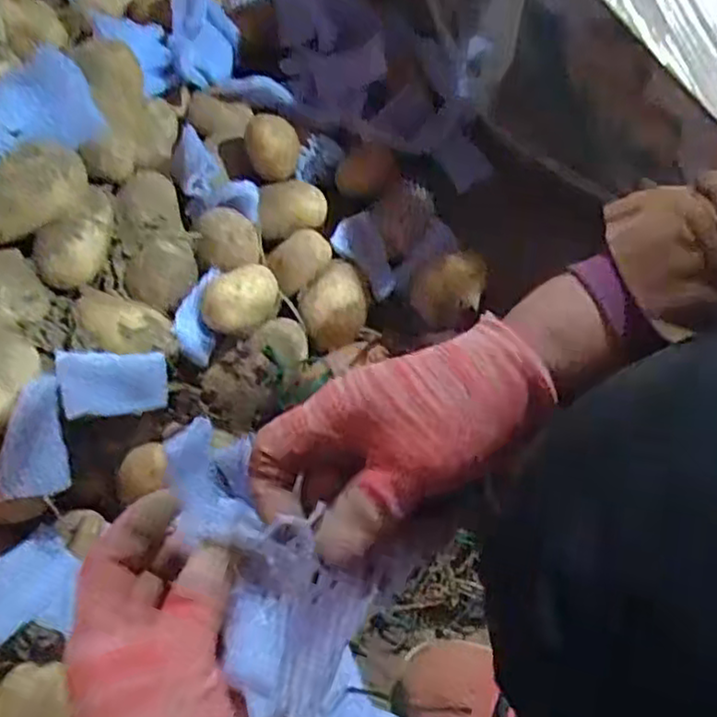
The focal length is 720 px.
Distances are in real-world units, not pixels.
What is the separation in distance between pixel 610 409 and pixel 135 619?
216 millimetres

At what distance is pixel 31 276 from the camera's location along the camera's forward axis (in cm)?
65.5

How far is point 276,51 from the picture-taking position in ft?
3.052

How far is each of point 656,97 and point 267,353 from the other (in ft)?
1.562

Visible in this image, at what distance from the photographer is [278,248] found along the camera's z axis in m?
0.738

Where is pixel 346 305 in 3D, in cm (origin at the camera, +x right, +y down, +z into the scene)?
(-1.3, -5.4, 73.6)

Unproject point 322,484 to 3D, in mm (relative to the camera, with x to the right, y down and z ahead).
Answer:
(-16, 55, 316)

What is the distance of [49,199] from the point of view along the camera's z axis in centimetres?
61.9

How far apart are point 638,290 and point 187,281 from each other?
0.477m

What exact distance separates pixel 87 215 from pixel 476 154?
0.436 meters

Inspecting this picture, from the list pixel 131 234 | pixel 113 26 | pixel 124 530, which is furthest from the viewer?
pixel 113 26

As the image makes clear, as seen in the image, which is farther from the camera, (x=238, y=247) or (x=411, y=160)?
(x=411, y=160)

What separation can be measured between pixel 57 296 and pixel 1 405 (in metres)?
0.158

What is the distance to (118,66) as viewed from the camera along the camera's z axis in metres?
0.674

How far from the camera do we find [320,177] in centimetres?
77.7

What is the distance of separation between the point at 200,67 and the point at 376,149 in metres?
0.232

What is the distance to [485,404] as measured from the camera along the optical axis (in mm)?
294

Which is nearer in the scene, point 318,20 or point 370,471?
point 370,471

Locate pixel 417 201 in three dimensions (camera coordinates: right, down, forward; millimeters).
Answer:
(64, -172, 791)

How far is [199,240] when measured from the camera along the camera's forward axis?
2.283 feet

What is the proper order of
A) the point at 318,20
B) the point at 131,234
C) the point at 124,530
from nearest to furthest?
the point at 124,530 < the point at 131,234 < the point at 318,20

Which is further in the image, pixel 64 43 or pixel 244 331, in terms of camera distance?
pixel 64 43

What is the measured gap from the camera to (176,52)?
33.04 inches
